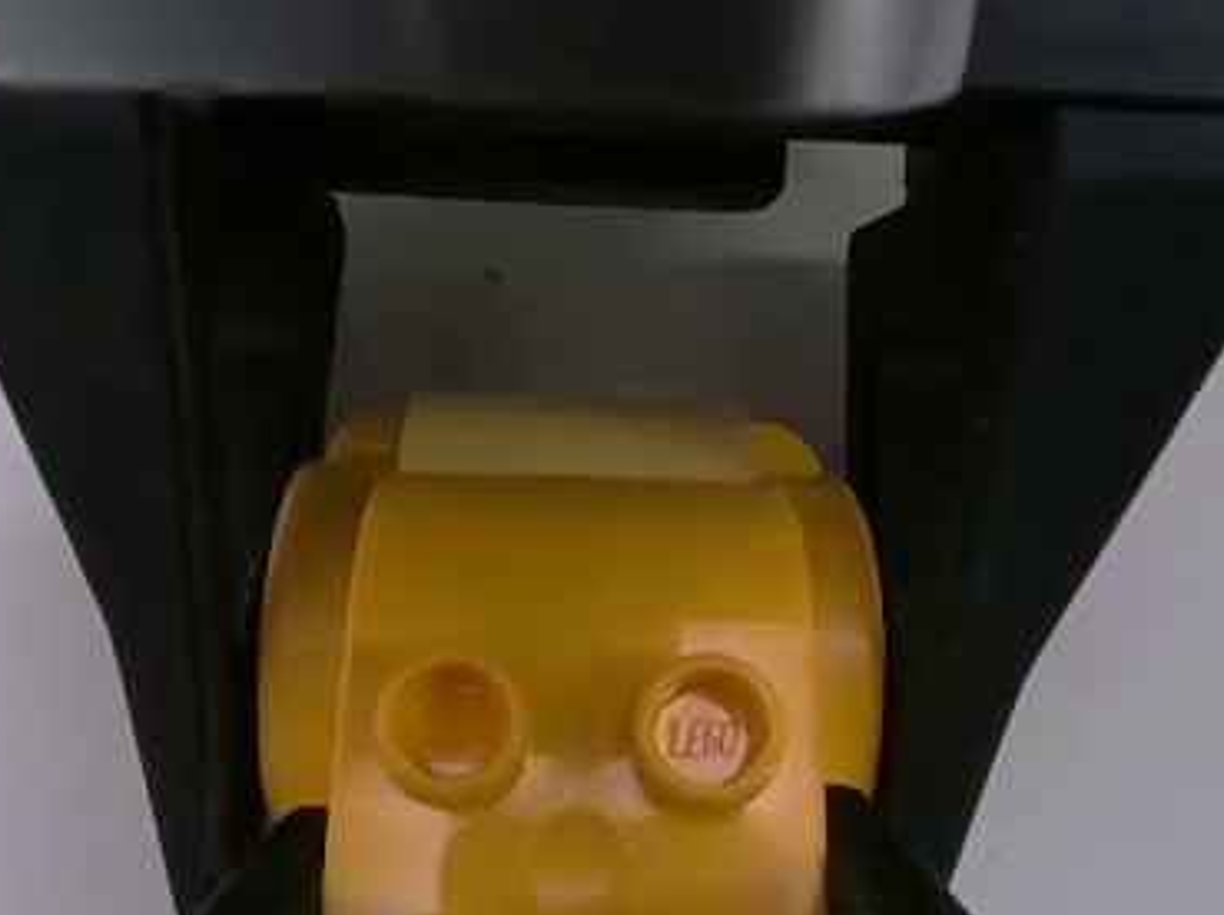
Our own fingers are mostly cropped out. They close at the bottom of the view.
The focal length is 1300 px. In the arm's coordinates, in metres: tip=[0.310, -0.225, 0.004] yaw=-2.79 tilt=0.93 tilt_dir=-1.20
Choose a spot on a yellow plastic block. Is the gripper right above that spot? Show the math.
Yellow plastic block: at (578, 681)
Going straight down, the gripper lands at: (572, 873)
Error right in the image: about 0.001 m
Error up in the image: about 0.010 m
Image right, in the arm's axes = (cos(yaw), sin(yaw)) = (cos(-2.79), sin(-2.79)) = (-0.939, -0.344)
Image up, in the arm's axes = (-sin(yaw), cos(yaw)) = (0.344, -0.939)
Move = error right * image right + error up * image up = 0.001 * (-0.939, -0.344) + 0.010 * (0.344, -0.939) = (0.003, -0.010) m
Goal = tip + move = (0.310, -0.225) + (0.003, -0.010) = (0.313, -0.235) m
Length of the move = sqrt(0.003^2 + (-0.010)^2) = 0.010 m
Lined up (within 0.02 m)? 0.010 < 0.02, so yes
